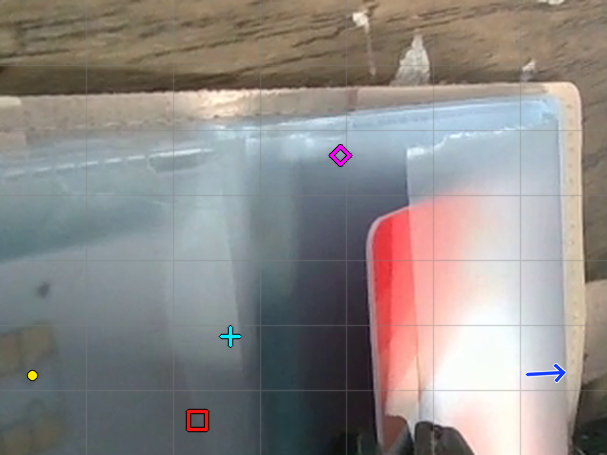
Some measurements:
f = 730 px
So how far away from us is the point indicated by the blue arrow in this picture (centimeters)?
12.8 cm

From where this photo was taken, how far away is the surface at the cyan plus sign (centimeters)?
8.3 cm

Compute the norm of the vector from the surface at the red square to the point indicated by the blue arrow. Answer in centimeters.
7.4 cm

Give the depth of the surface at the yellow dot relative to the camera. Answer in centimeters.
7.1 cm

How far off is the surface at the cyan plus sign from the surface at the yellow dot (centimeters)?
2.1 cm

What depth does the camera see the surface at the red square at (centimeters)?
8.2 cm

